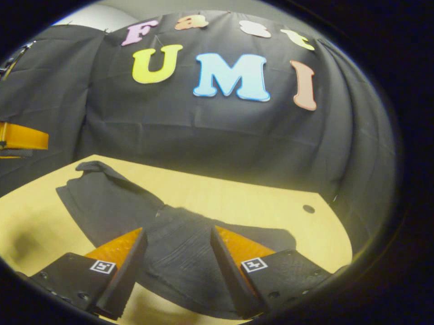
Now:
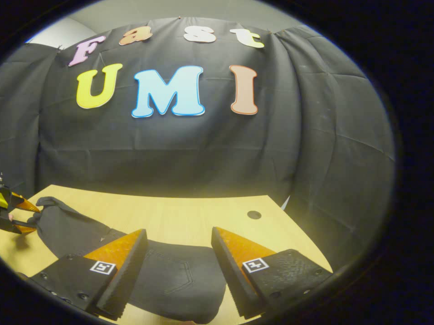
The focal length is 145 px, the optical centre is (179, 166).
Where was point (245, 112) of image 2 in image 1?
[306, 106]
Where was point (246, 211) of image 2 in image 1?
[302, 205]
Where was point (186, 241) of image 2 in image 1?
[248, 226]
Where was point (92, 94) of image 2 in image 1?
[150, 70]
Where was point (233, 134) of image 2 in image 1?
[293, 126]
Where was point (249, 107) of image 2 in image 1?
[309, 102]
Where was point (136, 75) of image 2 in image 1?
[198, 57]
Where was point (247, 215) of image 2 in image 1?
[302, 209]
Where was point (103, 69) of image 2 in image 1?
[162, 49]
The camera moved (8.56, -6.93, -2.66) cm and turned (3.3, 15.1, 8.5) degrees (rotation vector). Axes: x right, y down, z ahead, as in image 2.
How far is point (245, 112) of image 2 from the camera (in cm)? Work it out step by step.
In image 1: (306, 106)
Lens distortion: too large to triangulate
Estimated depth ≈ 60.3 cm
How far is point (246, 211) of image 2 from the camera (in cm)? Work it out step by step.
In image 1: (302, 205)
Lens distortion: too large to triangulate
Estimated depth ≈ 45.0 cm
